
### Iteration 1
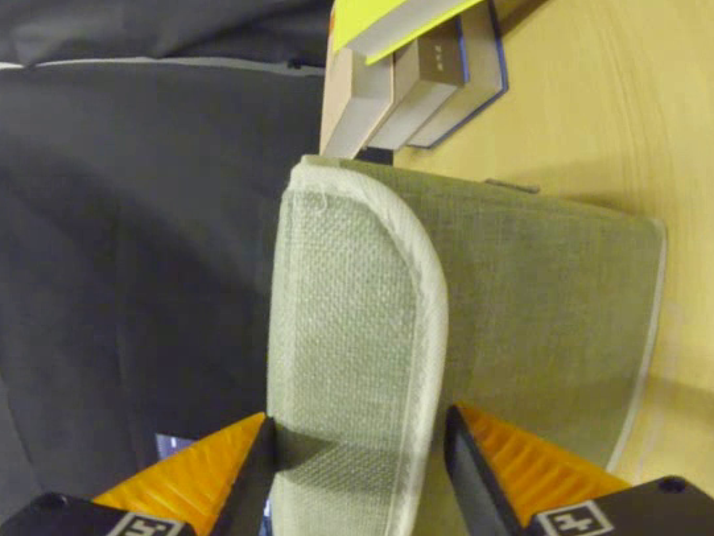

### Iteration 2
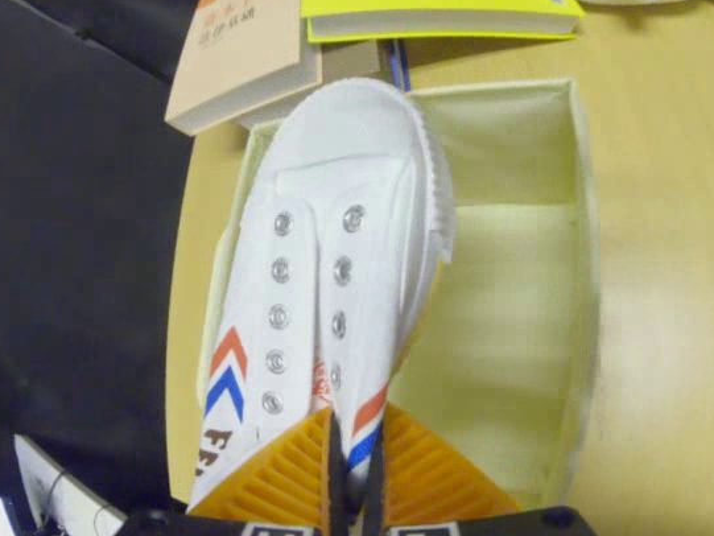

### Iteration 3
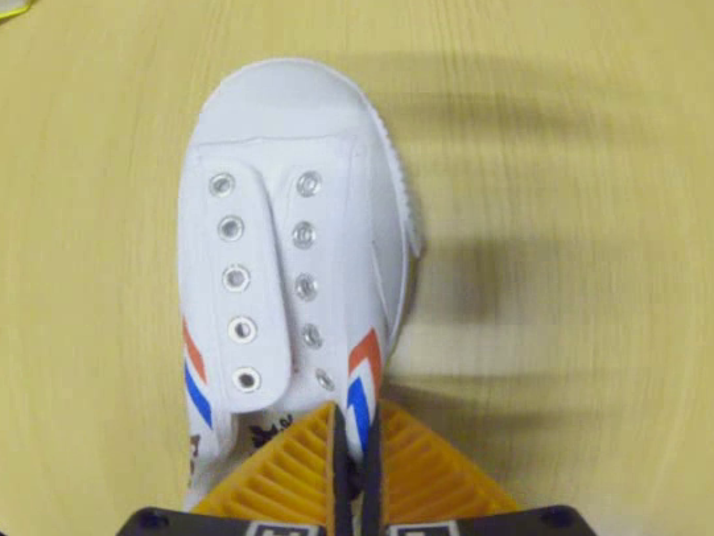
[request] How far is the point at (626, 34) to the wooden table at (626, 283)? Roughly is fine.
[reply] About 7 in.
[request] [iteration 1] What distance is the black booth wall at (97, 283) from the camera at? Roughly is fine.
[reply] About 35 in.
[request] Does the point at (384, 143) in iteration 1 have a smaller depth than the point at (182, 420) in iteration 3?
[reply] Nope.
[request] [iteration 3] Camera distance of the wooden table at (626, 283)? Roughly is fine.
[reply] About 6 in.
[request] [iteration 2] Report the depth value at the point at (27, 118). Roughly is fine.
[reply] About 21 in.
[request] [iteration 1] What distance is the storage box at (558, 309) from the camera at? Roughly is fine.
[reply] About 6 in.
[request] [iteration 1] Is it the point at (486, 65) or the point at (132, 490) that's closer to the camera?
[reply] The point at (132, 490).
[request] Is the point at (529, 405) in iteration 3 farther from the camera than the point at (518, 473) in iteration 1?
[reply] Yep.
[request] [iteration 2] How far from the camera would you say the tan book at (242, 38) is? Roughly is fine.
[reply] About 13 in.
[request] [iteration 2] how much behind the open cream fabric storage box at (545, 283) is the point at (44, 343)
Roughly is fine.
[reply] About 13 in.
